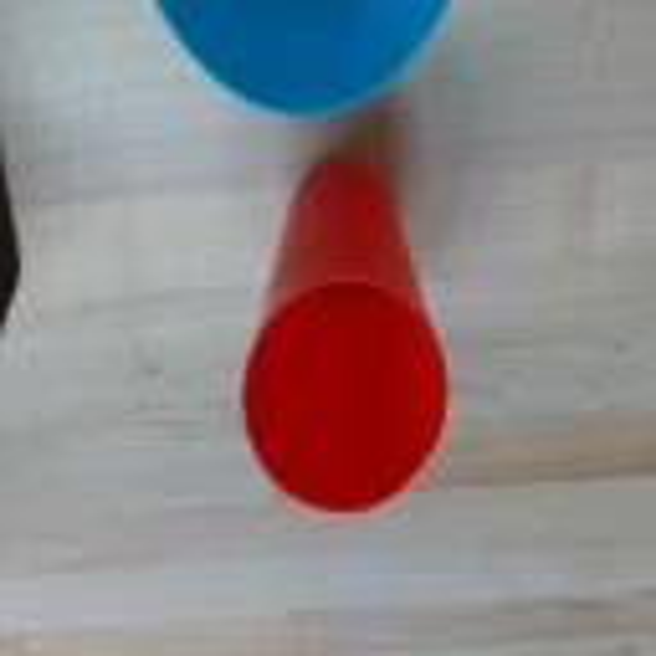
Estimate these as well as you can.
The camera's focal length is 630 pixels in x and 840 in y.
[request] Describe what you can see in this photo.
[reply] A red cup with its open end facing the camera is in the middle of a pale wooden surface. Part of a blue object with a curved rim shows at the top edge. A sliver of something dark is at the left edge.
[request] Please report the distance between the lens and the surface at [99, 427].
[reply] about 332mm
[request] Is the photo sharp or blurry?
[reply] Somewhat blurry
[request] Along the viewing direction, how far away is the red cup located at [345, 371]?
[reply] about 268mm
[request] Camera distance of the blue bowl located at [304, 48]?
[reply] about 227mm
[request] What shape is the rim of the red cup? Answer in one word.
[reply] Round
